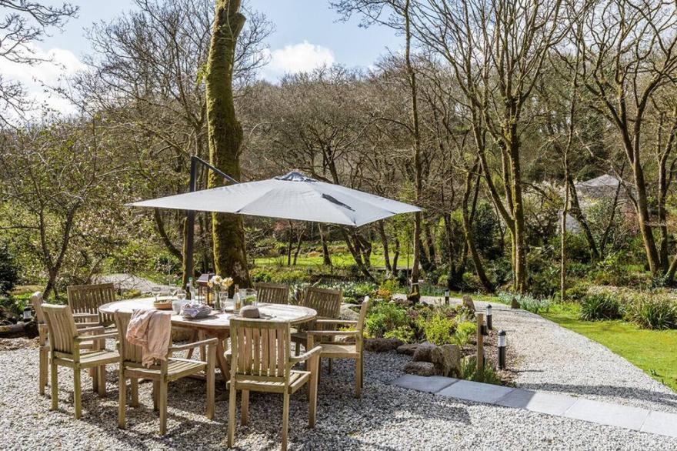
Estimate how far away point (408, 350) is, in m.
6.96
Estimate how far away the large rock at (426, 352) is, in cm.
612.9
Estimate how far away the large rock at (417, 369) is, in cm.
585.5
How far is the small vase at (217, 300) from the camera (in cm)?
516.8
